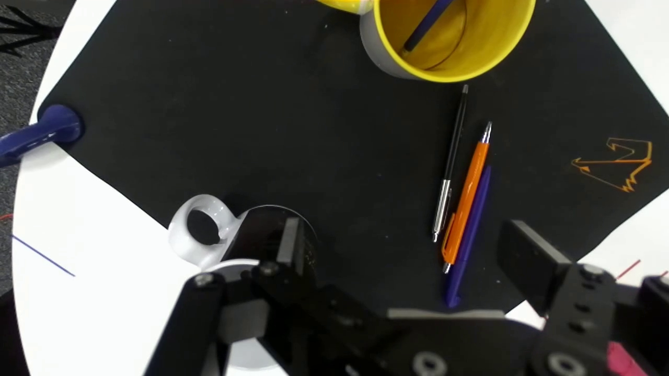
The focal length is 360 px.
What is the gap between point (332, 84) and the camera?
0.939 feet

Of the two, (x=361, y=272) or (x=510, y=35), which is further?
(x=361, y=272)

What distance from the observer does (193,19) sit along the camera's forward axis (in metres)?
0.27

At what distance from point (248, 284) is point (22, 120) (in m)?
1.31

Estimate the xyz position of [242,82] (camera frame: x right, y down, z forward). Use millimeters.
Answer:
(-69, -84, 286)

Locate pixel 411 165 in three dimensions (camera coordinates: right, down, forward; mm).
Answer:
(70, -19, 306)

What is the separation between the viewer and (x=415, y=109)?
29.1 cm

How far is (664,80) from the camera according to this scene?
11.19 inches

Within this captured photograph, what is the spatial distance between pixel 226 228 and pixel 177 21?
0.539ft

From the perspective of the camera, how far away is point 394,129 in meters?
0.30

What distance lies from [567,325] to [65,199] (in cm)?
37.6

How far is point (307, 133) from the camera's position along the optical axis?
0.30 metres

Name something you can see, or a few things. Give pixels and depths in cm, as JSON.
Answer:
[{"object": "black mat", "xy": [334, 130], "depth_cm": 29.8}]

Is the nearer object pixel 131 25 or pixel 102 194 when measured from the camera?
pixel 131 25

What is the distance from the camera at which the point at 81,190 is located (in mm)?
317

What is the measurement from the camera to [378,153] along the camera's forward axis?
0.30 m

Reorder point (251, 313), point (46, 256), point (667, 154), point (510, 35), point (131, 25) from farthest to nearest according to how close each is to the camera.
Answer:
point (46, 256) → point (667, 154) → point (131, 25) → point (510, 35) → point (251, 313)

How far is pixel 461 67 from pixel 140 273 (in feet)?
1.08
